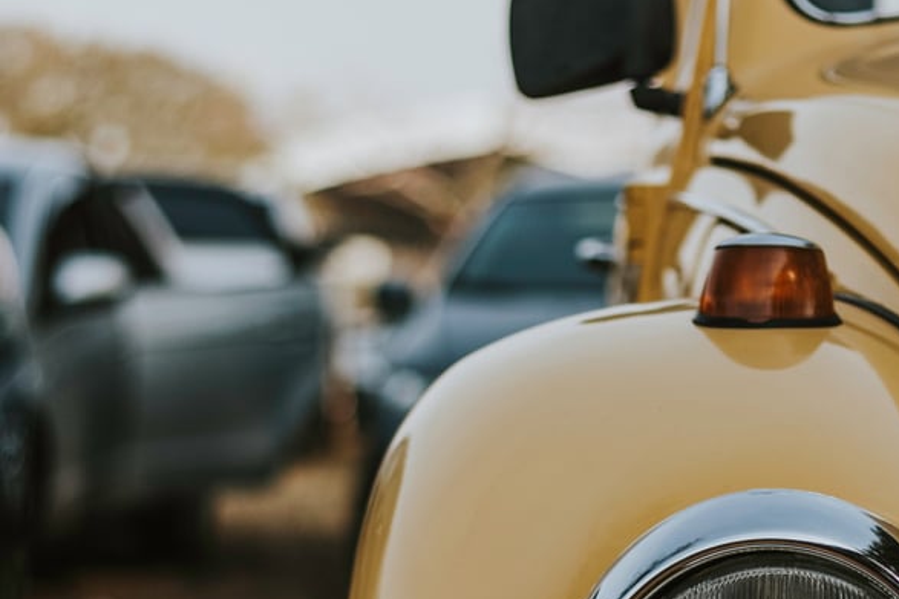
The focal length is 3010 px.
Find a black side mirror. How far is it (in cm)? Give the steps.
Location: (590, 28)
Edge pixels: (510, 46), (673, 8)
Span in pixels = √((673 − 510)² + (46 − 8)²) = 167 px
Physical span ≈ 12.7 cm
Distance from the camera = focal length × physical span ÷ span in pixels = 3010 × 12.7 ÷ 167 = 228.9 cm
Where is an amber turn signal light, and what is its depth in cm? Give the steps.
Location: (768, 284)
Edge pixels: (705, 284), (830, 284)
Span in pixels = 830 − 705 = 125 px
Physical span ≈ 7.1 cm
Distance from the camera = focal length × physical span ÷ span in pixels = 3010 × 7.1 ÷ 125 = 171.0 cm
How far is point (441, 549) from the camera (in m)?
1.632
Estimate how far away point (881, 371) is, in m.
1.666
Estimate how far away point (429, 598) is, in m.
1.618
